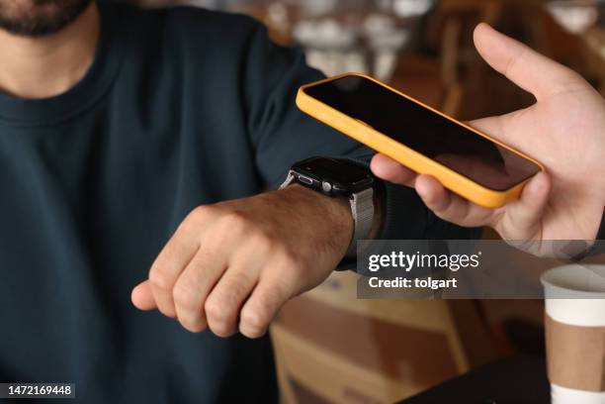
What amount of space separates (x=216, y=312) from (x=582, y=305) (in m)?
0.32

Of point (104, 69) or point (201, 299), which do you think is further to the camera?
point (104, 69)

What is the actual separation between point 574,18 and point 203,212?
3.02 meters

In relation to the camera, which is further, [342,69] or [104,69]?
[342,69]

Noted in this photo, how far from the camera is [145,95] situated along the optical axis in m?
1.01

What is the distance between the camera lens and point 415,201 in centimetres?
81

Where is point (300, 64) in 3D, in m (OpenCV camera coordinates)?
(0.00, -0.19, 1.04)

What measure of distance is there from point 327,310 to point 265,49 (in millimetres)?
429

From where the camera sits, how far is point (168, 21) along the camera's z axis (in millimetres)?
1081

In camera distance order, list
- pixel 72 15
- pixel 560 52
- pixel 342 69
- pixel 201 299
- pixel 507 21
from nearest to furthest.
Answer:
pixel 201 299
pixel 72 15
pixel 342 69
pixel 560 52
pixel 507 21

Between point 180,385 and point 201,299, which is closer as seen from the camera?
point 201,299

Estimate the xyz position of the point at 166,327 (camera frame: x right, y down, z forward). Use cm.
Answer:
(-18, 17, 98)

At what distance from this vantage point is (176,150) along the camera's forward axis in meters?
1.02

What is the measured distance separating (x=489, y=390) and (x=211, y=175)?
0.47m

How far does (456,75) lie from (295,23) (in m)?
0.83

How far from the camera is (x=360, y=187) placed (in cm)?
75

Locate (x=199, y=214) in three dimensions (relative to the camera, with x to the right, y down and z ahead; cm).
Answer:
(-9, 1, 63)

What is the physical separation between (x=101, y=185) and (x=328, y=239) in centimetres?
41

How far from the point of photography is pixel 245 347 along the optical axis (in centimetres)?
101

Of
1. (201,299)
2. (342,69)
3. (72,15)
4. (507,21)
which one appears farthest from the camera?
(507,21)

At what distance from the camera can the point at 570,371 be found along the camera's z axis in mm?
671

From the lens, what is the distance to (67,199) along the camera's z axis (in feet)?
3.14

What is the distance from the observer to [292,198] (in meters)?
0.71
